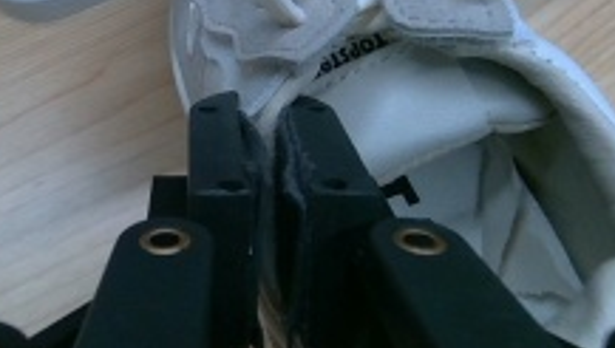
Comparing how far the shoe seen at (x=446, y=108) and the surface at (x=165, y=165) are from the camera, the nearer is the shoe seen at (x=446, y=108).
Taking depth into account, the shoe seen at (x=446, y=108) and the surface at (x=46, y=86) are 133 mm apart.
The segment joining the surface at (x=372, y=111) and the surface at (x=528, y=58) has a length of 31 mm.
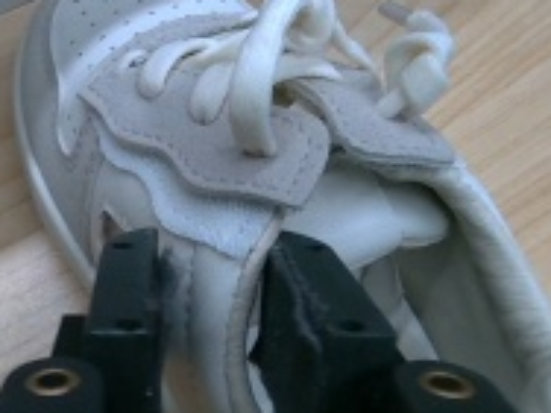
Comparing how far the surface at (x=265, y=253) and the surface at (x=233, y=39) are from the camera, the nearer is the surface at (x=265, y=253).
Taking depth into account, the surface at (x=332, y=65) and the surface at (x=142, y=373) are 63 mm apart.
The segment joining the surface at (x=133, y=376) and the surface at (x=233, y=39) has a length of 63 mm.
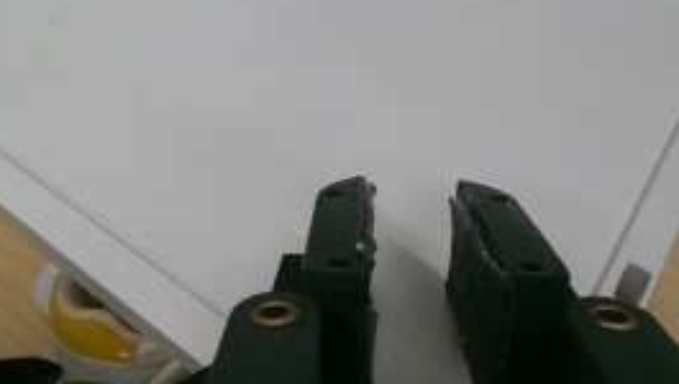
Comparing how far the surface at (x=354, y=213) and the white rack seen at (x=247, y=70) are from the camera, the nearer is the surface at (x=354, y=213).
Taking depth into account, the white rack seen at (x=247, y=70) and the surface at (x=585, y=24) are 103 mm apart.
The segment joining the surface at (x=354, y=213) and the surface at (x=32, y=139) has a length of 95 mm.
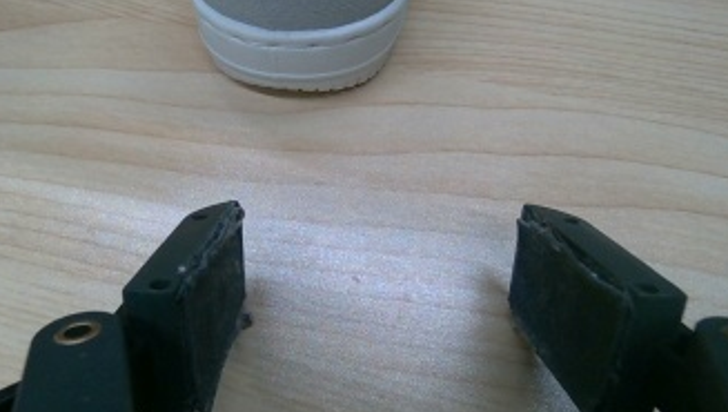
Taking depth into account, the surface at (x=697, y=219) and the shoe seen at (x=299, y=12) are 108 mm apart.
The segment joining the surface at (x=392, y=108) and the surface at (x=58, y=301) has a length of 95 mm.
